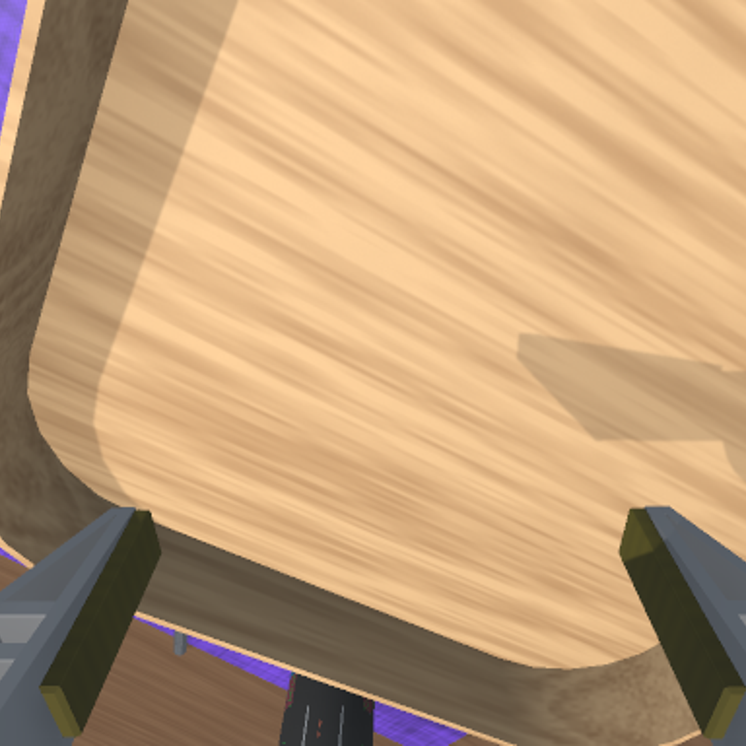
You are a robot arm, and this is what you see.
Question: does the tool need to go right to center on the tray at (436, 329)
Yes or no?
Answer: Yes.

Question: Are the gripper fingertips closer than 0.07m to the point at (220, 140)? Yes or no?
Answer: No.

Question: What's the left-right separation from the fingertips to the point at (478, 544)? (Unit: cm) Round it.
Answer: Right by 4cm.

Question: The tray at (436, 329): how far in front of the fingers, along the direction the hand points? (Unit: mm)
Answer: 120mm.

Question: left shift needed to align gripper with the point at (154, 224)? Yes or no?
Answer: Yes.

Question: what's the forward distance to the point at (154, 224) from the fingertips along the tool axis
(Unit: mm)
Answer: 121mm.

